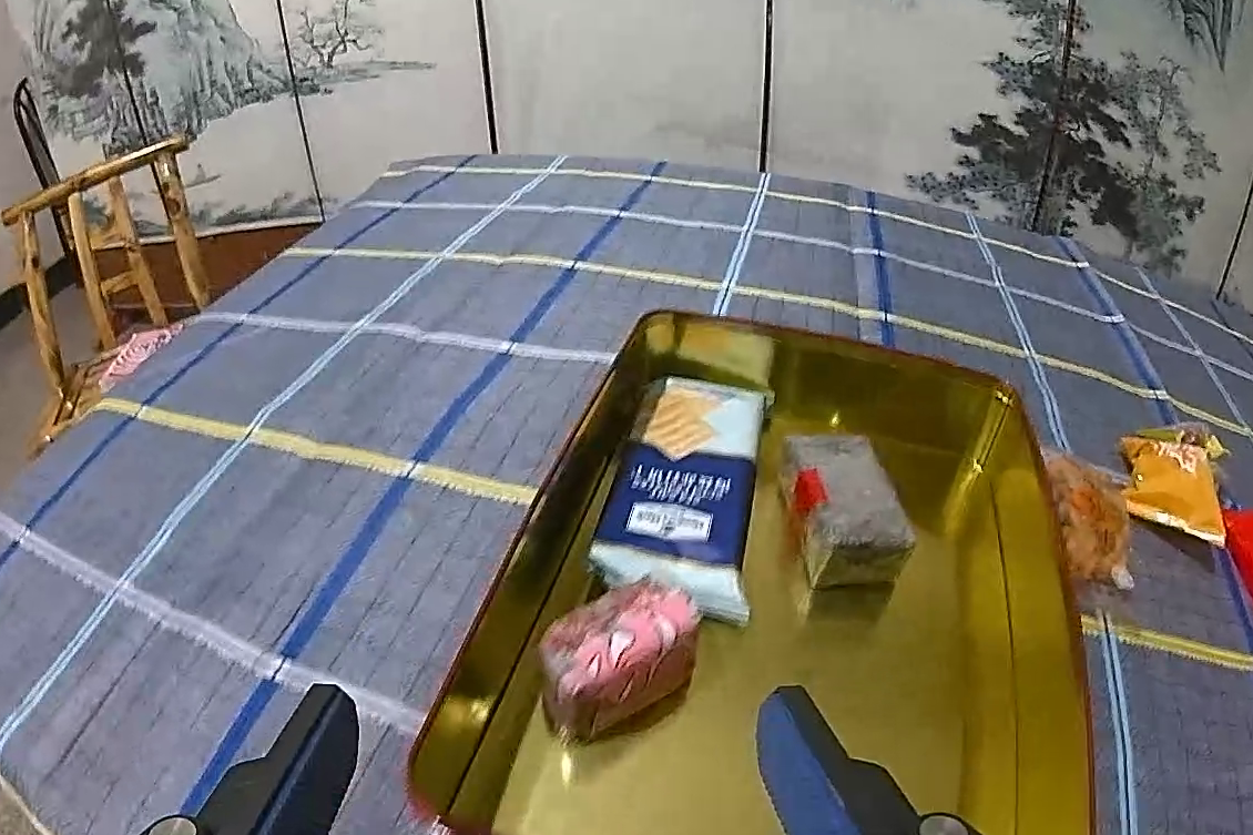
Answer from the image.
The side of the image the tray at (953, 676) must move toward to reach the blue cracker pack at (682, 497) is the left.
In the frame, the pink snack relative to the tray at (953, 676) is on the left.
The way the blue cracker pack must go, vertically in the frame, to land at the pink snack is down.
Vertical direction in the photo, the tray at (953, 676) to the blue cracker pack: up.
